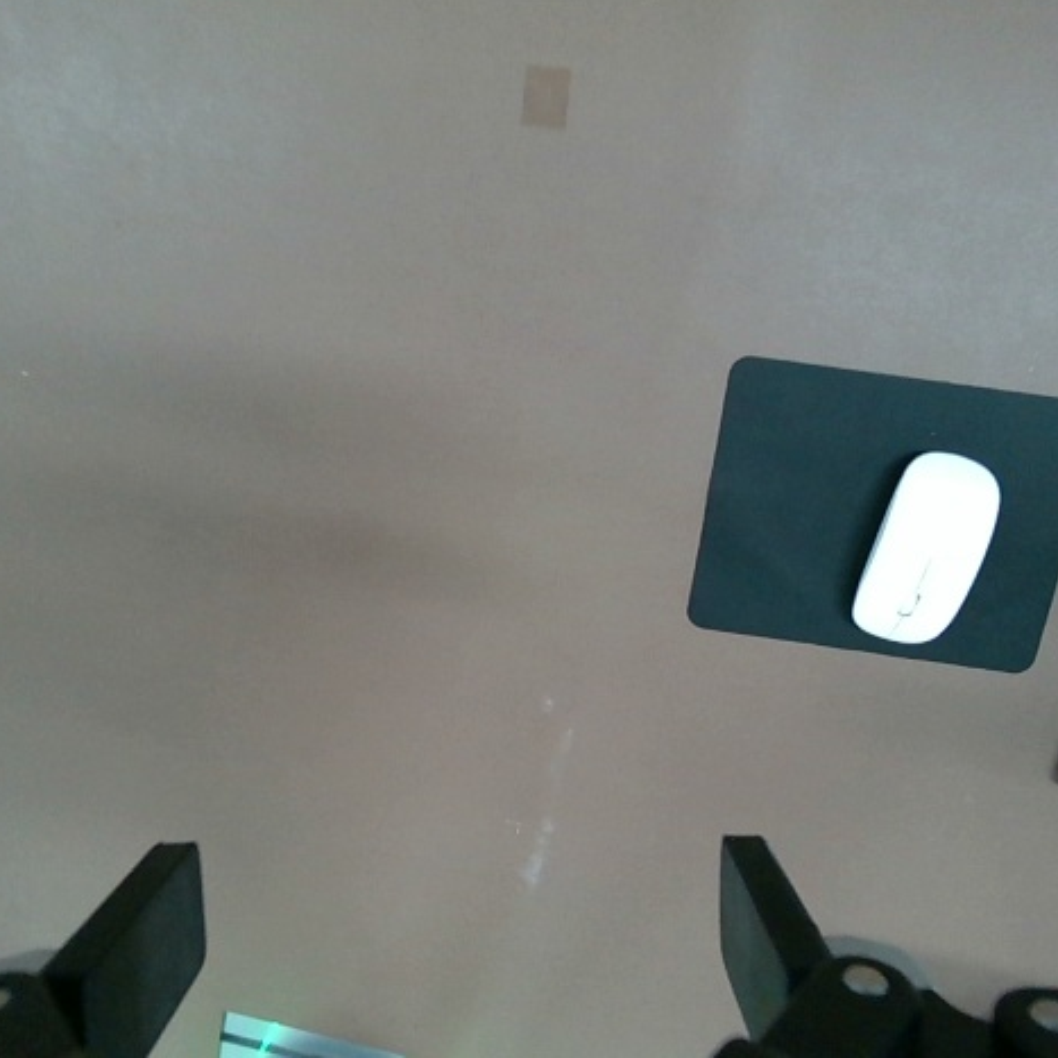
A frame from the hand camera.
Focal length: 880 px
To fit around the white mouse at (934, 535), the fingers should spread 58 mm.
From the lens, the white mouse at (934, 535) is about 482 mm away.
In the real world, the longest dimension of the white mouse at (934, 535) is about 110 mm.
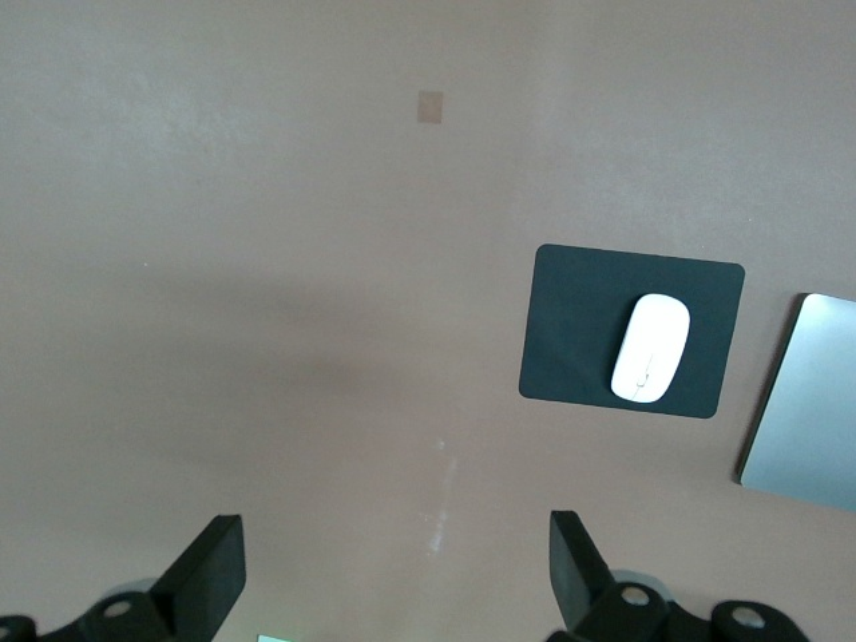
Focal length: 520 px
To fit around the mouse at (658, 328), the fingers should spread 57 mm.
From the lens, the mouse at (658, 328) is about 506 mm away.
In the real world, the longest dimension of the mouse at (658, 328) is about 111 mm.
